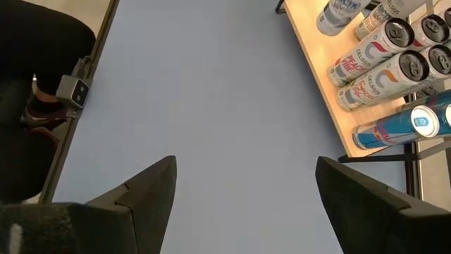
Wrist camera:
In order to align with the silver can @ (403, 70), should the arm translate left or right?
Confirmed: right.
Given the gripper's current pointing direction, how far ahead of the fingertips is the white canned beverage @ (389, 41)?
Approx. 11.3 inches.
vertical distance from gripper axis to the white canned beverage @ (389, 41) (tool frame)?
Shift 2.3 inches up to line up.
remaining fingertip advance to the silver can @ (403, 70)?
Approx. 10.3 inches.
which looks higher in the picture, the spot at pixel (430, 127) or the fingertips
In the picture, the spot at pixel (430, 127) appears higher than the fingertips.
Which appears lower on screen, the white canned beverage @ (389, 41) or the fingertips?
The fingertips are lower in the photo.
